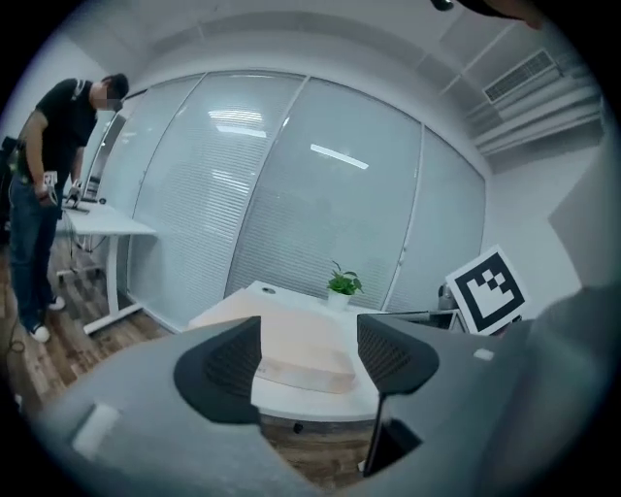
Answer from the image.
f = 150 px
In camera coordinates, the surface at <351, 350> has a depth of 36.4 centimeters.
In the depth comparison of the surface at <358, 313> and the surface at <308, 182>, the closer one is the surface at <358, 313>.
As far as I can tell, the surface at <173, 253> is 82.6 centimeters from the camera.
Measured point to point, the surface at <308, 182> and the surface at <351, 350> are 88.1 centimeters apart.
